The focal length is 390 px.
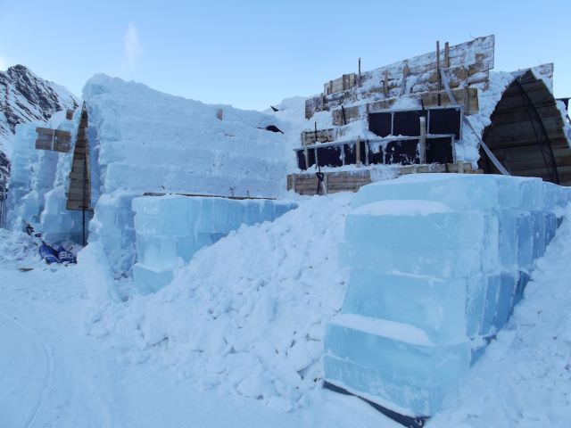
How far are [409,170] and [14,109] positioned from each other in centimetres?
3801

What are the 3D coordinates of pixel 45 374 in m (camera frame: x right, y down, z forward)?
(-2.02, 1.36, 3.27)

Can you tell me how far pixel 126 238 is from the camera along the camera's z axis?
731 centimetres

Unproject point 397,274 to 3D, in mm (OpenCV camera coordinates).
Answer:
(784, 422, 2721)

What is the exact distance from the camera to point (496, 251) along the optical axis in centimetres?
272

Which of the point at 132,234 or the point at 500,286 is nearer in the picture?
the point at 500,286

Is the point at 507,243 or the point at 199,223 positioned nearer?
the point at 507,243

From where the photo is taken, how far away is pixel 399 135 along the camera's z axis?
1012cm

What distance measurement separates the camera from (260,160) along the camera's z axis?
1055 cm

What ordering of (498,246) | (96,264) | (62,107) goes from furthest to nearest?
(62,107), (96,264), (498,246)

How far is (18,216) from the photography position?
12.9 m

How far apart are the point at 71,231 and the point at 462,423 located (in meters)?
11.1

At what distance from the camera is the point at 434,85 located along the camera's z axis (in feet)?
36.9

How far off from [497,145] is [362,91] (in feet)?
14.8

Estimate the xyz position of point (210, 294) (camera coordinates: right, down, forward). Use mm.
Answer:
(-812, 870, 4188)

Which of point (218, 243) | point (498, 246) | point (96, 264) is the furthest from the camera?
point (96, 264)

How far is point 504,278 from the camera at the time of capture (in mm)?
2832

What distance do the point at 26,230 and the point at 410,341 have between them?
12.7m

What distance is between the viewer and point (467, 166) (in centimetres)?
918

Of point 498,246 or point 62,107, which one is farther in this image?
point 62,107

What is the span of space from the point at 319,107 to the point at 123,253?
26.9 feet

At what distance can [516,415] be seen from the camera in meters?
2.23

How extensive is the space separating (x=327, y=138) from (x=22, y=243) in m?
8.53
